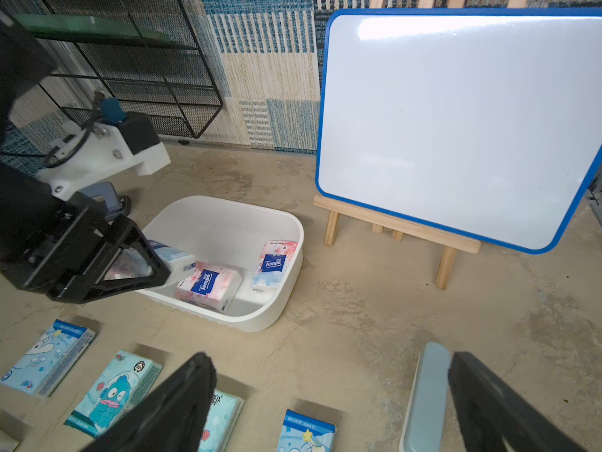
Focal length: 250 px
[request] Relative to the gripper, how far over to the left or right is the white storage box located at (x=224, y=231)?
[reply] left: 19.6 cm
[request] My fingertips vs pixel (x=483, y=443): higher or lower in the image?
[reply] higher
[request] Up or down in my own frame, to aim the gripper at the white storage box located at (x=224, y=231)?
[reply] down
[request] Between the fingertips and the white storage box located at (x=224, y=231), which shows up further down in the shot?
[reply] the fingertips
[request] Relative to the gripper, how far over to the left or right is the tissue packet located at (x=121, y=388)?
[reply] left: 23.7 cm
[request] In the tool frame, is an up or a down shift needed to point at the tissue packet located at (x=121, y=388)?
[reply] down
